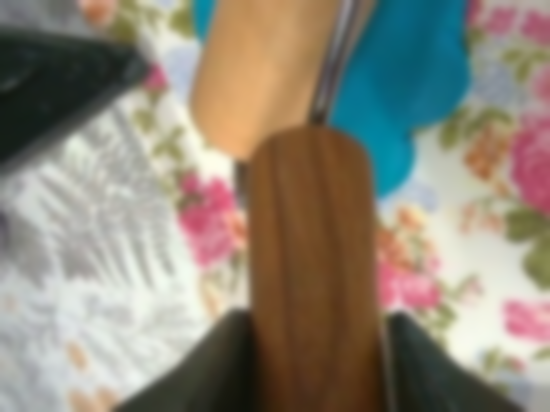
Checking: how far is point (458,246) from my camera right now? 9 inches
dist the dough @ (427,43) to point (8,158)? 6 inches
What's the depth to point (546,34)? 7 inches
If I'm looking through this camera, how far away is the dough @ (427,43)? 8 inches
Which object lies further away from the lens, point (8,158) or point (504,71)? point (8,158)
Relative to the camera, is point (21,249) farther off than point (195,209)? yep
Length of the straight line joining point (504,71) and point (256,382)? 5 inches
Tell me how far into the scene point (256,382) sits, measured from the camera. 4 inches
